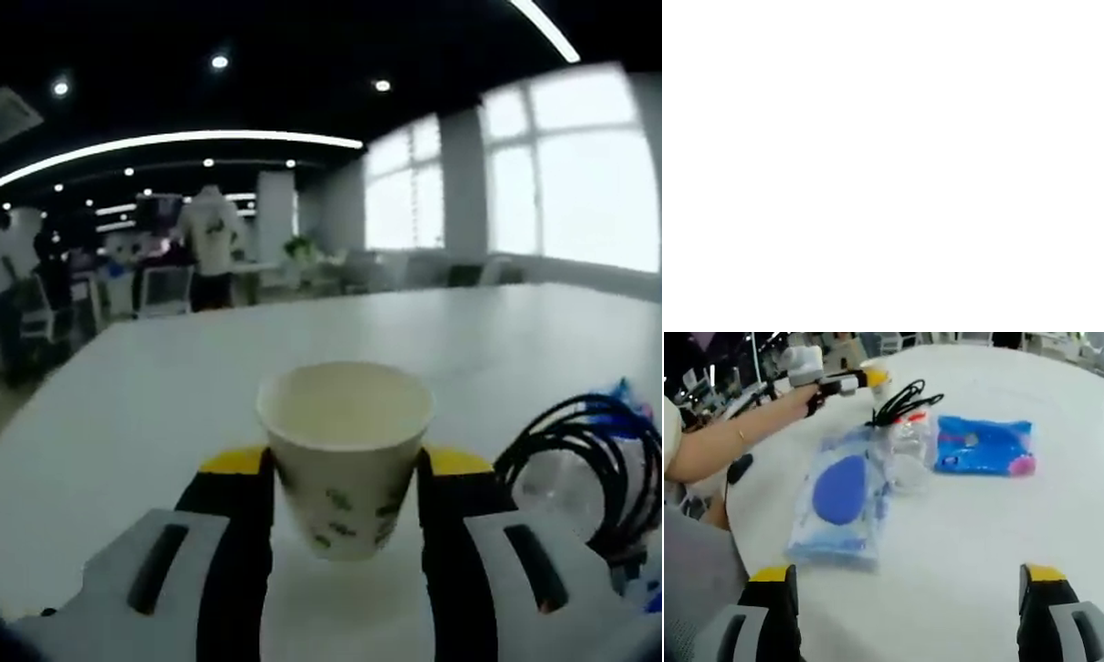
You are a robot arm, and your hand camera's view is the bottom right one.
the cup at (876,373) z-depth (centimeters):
30.4
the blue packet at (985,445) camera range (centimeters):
21.5
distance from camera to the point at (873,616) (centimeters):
14.8
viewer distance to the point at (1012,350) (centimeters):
55.5
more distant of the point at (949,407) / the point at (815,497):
point at (949,407)
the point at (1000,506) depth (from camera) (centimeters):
17.5
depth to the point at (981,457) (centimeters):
21.1
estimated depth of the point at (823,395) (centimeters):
29.9
